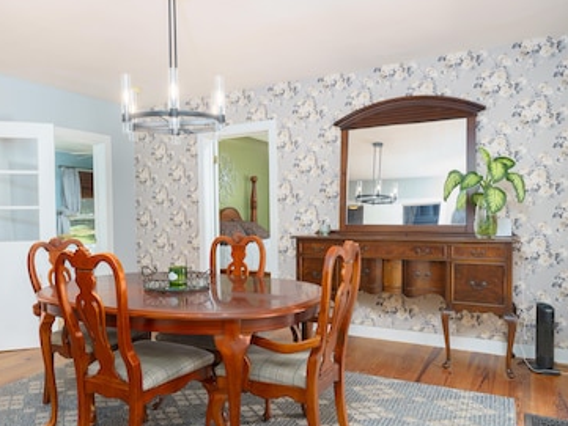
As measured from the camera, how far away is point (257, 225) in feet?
20.7

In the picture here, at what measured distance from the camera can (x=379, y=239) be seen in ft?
11.1

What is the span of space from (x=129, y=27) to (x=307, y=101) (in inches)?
68.1

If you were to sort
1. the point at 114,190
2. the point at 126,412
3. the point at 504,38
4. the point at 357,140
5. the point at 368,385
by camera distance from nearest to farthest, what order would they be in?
the point at 126,412
the point at 368,385
the point at 504,38
the point at 357,140
the point at 114,190

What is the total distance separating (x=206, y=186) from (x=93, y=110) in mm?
1397

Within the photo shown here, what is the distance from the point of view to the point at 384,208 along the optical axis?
150 inches

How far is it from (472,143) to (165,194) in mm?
3011

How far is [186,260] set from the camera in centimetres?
483

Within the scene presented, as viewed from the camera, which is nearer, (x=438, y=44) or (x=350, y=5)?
(x=350, y=5)

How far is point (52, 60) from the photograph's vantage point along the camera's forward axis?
3.52 m

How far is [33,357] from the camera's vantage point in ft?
11.2

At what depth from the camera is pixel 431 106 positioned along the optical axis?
3.67 meters

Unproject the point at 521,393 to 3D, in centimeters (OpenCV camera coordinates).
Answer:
(139, 107, 278)

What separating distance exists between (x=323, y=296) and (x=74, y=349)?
1008 mm

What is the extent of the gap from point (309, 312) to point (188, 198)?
3056 millimetres

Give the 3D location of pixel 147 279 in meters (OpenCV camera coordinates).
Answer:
(-0.72, 0.35, 2.37)

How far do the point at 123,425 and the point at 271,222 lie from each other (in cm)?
240

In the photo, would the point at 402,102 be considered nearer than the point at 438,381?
No

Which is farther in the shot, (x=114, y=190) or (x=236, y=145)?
(x=236, y=145)

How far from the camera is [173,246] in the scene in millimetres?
4895

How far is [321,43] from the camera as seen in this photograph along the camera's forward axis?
10.9ft

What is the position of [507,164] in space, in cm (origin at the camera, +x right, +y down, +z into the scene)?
(149, -32, 322)

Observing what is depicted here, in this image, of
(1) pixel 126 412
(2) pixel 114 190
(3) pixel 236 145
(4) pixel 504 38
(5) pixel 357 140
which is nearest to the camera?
(1) pixel 126 412
